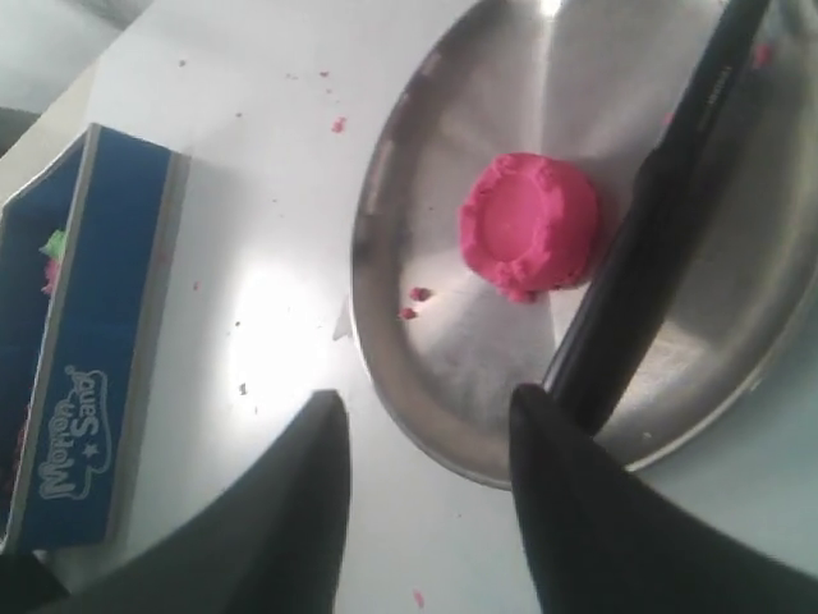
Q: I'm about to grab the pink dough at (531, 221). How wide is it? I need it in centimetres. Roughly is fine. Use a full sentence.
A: The pink dough at (531, 221) measures 7 cm across.
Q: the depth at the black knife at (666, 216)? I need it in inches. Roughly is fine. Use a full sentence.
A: The distance between the lens and the black knife at (666, 216) is 10 in.
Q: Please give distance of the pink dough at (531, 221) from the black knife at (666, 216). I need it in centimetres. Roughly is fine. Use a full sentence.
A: The Euclidean distance from the pink dough at (531, 221) to the black knife at (666, 216) measures 6 cm.
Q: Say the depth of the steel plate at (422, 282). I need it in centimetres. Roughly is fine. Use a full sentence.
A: The steel plate at (422, 282) is at a depth of 36 cm.
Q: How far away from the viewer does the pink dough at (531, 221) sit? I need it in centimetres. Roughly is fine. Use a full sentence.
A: The pink dough at (531, 221) is at a depth of 29 cm.
